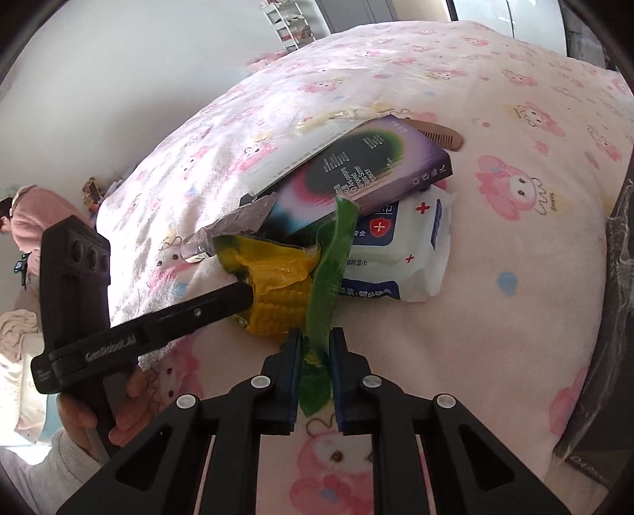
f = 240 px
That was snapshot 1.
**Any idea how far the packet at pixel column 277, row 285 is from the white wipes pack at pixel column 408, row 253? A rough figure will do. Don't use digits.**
eight centimetres

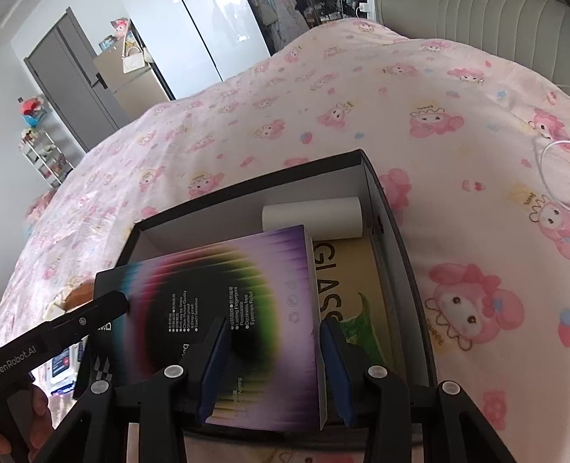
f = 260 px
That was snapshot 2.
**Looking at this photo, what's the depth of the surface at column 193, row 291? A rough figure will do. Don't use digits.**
fourteen centimetres

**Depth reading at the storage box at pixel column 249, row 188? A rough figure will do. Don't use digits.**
twenty-seven centimetres

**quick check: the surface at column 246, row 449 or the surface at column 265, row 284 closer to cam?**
the surface at column 265, row 284

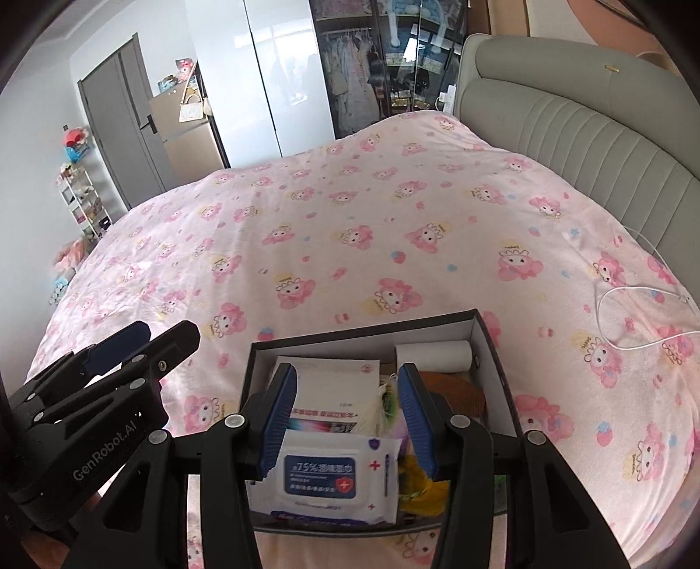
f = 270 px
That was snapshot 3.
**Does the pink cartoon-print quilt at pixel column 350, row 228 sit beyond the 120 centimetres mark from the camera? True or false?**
false

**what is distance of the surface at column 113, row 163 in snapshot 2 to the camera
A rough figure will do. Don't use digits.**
eighty-one centimetres

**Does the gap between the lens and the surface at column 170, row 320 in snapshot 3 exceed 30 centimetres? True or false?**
true

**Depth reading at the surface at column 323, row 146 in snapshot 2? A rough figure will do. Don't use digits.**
forty-two centimetres

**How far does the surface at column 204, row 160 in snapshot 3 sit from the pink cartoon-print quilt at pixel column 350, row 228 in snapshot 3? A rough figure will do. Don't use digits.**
one hundred seventy-four centimetres

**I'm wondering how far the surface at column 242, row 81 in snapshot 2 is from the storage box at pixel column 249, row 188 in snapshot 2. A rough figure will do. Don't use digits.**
eighty-eight centimetres

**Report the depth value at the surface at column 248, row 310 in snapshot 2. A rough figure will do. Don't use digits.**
thirteen centimetres

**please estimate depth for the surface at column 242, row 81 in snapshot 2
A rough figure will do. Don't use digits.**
ninety-two centimetres

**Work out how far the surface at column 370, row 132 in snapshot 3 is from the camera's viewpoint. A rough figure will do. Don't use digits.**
ninety centimetres

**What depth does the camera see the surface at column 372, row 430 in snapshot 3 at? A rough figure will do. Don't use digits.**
twenty-seven centimetres

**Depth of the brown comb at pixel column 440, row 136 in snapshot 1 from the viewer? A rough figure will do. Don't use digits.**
twenty-one centimetres

